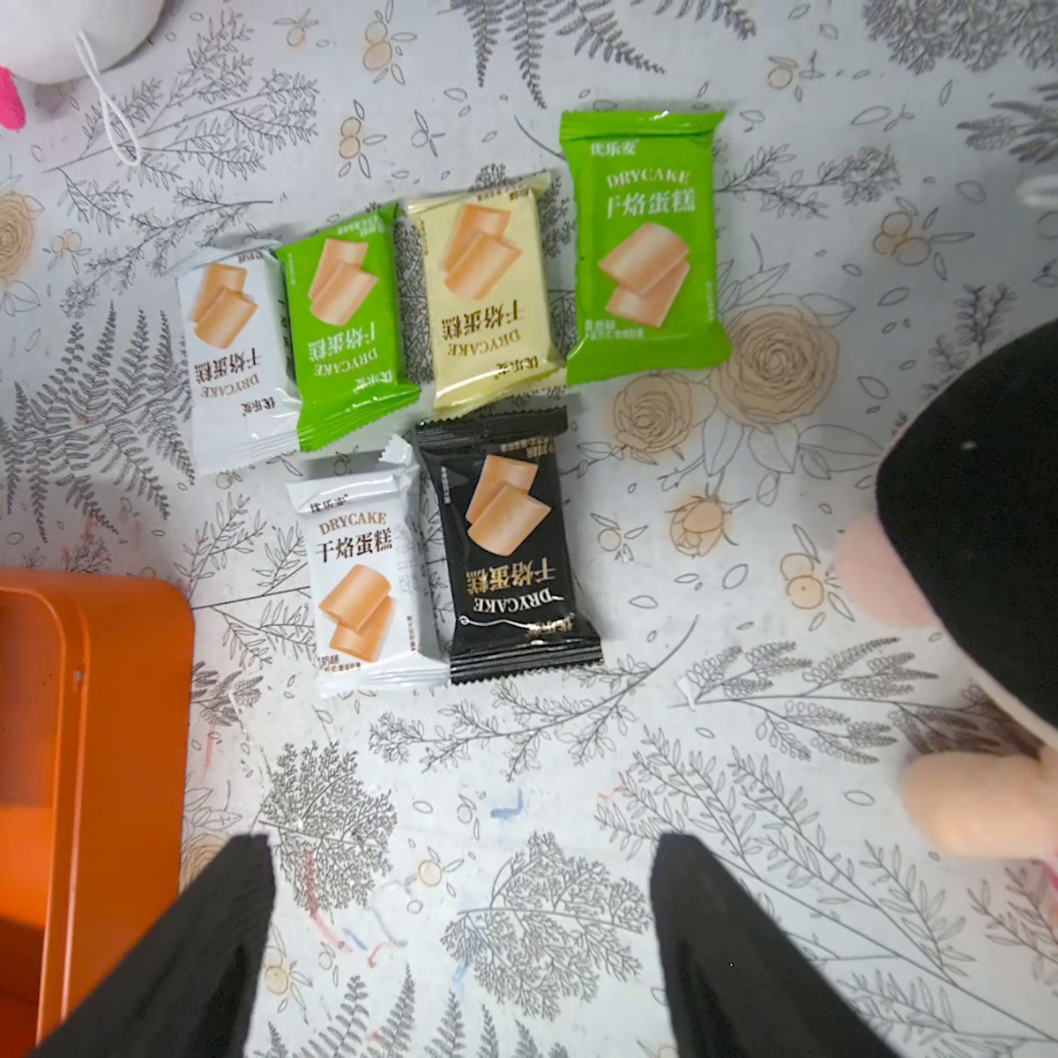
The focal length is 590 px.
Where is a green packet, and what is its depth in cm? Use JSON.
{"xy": [649, 321], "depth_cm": 19.3}
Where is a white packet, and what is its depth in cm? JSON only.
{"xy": [373, 611], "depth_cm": 21.8}
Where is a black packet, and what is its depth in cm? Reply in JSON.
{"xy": [519, 626], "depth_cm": 20.3}
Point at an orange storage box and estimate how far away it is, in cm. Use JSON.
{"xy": [38, 670], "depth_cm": 27.8}
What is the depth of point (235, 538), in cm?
25.5
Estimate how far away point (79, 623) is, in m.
0.206
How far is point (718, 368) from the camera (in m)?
0.203
